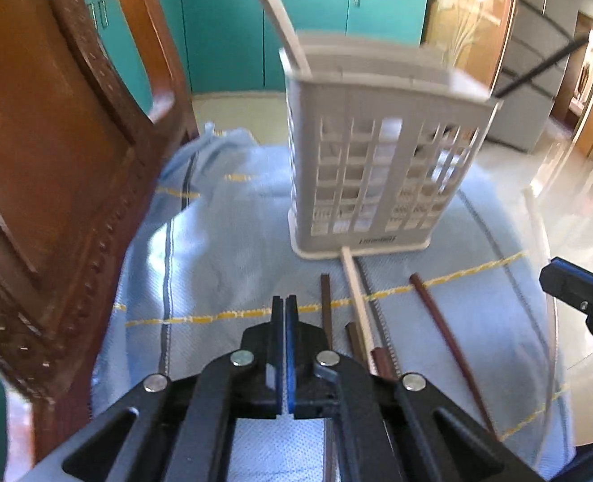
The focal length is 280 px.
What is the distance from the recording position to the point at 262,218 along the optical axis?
0.839 feet

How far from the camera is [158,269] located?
213 mm

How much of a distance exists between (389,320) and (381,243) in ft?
0.225

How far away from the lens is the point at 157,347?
0.556 ft

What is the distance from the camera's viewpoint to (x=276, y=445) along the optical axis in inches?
5.53

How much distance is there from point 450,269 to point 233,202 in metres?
0.220

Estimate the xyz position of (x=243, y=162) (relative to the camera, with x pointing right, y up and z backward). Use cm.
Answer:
(-6.0, 8.9, -29.9)

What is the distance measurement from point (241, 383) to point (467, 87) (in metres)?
0.230

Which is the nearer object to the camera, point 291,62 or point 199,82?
point 291,62

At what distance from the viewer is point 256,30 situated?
42.43 inches

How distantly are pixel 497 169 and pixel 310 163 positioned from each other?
1562 mm

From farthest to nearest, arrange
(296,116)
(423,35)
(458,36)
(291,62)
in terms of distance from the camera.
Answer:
(423,35), (458,36), (296,116), (291,62)

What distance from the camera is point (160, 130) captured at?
0.200 m

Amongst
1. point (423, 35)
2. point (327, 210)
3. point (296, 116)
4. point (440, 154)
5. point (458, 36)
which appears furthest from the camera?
point (423, 35)

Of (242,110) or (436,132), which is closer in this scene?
(436,132)

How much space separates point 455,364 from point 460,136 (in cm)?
16.9

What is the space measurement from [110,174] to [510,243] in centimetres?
39.1

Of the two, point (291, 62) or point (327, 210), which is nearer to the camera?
point (291, 62)

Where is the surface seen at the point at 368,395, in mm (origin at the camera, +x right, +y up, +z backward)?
(19, -40, -62)

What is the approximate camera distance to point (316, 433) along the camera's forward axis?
148 mm

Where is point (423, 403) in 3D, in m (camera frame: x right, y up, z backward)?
(0.034, -0.042, -0.057)

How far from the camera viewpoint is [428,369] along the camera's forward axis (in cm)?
17.6

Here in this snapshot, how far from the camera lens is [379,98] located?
0.413 feet
